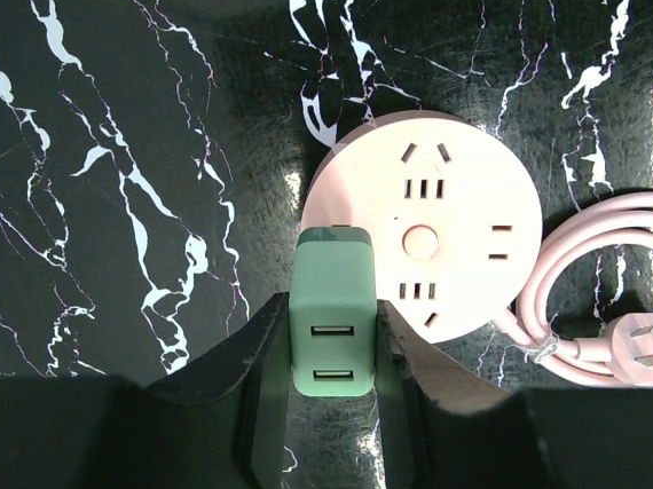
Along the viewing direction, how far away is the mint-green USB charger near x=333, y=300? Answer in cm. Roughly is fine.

12 centimetres

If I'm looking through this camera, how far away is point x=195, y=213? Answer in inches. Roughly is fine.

8 inches

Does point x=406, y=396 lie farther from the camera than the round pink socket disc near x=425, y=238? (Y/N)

N

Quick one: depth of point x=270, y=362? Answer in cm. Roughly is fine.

9 centimetres

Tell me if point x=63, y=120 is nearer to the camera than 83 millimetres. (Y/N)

N

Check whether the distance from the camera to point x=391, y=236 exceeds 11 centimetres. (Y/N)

Y

